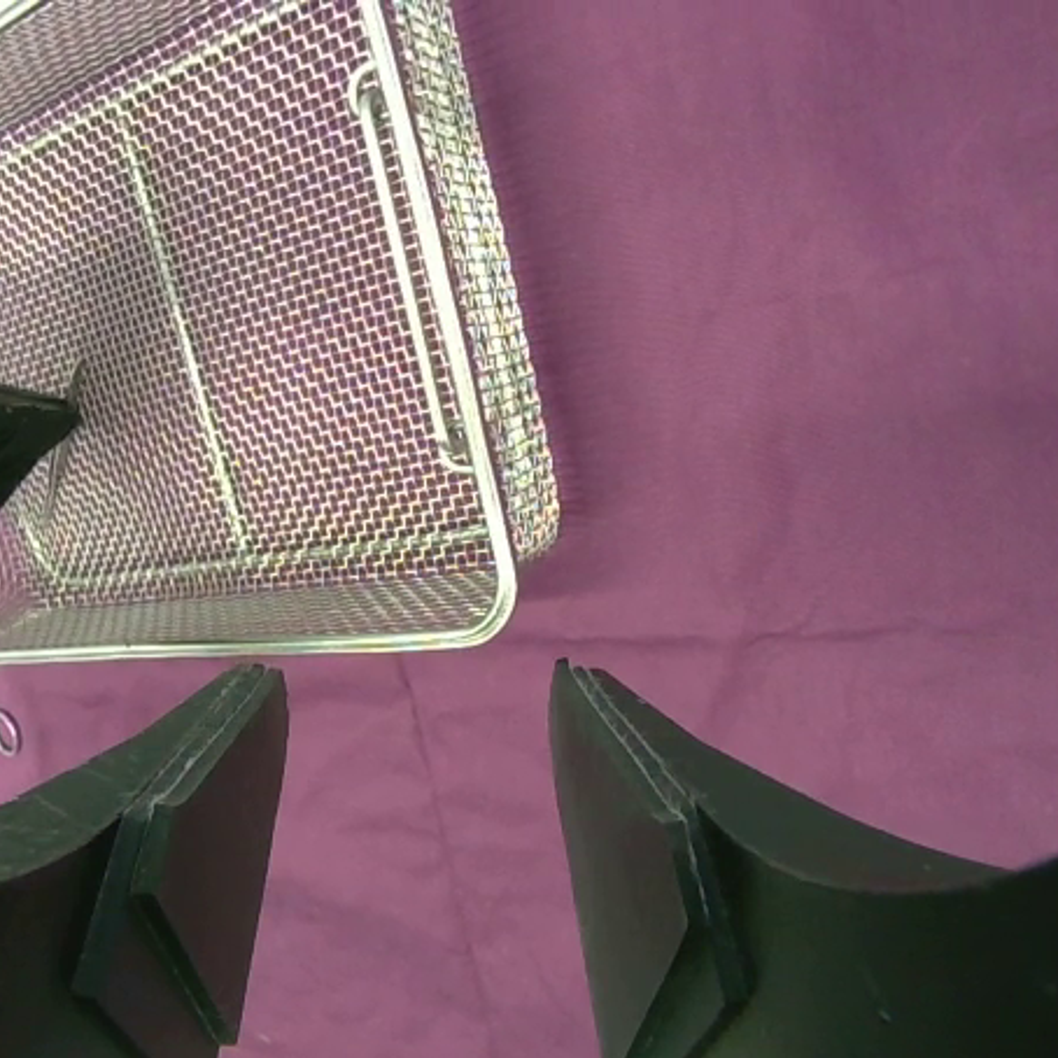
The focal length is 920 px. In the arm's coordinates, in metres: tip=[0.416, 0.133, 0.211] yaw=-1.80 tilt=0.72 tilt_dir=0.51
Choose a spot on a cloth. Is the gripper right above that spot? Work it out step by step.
Cloth: at (837, 245)
Where the gripper would land: (707, 433)
Offset right in the image: about 0.033 m
Offset up in the image: about 0.061 m
Image right, in the arm's axes = (cos(yaw), sin(yaw)) = (cos(-1.80), sin(-1.80)) = (-0.227, -0.974)
Image up, in the arm's axes = (-sin(yaw), cos(yaw)) = (0.974, -0.227)
Move = offset right * image right + offset up * image up = 0.033 * (-0.227, -0.974) + 0.061 * (0.974, -0.227) = (0.052, -0.046) m
Target = tip + move = (0.416, 0.133) + (0.052, -0.046) = (0.468, 0.087) m
Length of the move = sqrt(0.052^2 + (-0.046)^2) = 0.069 m
Lined up (within 0.02 m)? 0.069 >= 0.02, so no
